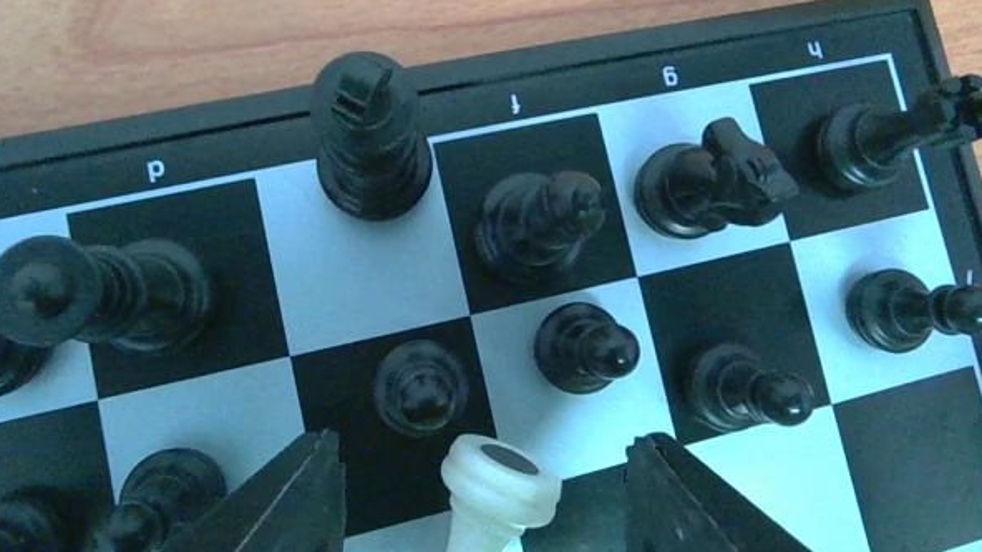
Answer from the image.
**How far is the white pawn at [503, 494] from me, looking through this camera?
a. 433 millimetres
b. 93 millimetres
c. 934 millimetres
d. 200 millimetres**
b

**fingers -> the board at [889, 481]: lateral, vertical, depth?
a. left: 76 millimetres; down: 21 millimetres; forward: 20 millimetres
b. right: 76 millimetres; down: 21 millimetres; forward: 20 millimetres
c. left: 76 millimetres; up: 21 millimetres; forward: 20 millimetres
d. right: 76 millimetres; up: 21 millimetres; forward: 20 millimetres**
b

